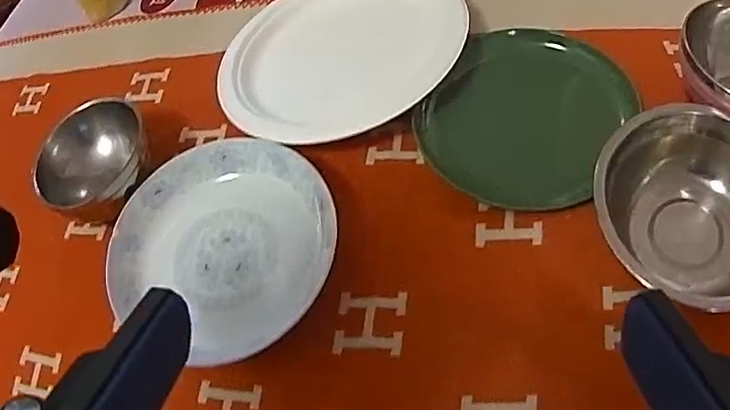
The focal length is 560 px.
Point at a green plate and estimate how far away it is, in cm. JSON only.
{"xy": [518, 127], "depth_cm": 42.0}
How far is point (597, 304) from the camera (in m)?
0.332
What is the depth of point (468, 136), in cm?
42.0
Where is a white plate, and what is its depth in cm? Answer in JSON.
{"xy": [350, 48], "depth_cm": 49.8}
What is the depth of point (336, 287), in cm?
36.4
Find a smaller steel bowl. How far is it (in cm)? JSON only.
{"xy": [91, 155], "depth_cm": 42.3}
